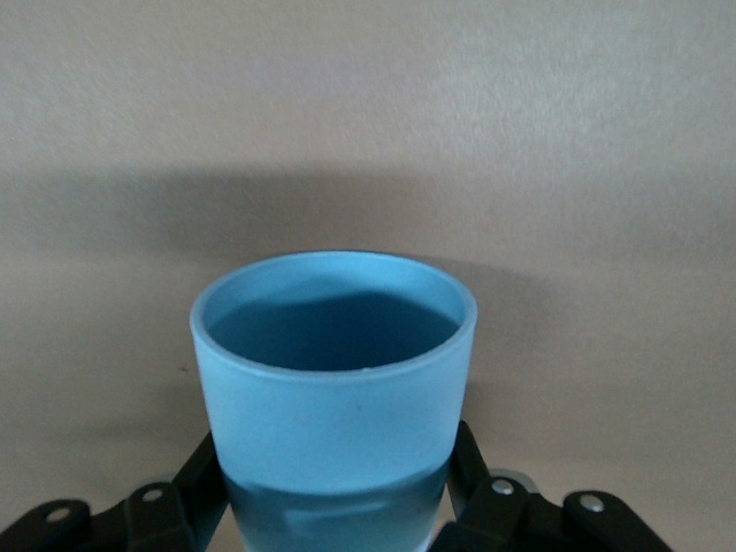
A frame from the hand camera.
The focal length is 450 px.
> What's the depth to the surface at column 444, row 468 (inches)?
4.9 inches, roughly.
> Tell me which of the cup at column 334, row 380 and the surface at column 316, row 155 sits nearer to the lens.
Looks like the cup at column 334, row 380.
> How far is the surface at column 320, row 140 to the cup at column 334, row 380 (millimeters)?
roughly 81 millimeters
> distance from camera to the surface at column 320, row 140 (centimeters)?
14.1 centimeters or so.
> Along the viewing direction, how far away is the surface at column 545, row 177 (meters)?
Roughly 0.140 meters.
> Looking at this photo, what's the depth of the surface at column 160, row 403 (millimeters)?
Roughly 177 millimeters from the viewpoint.
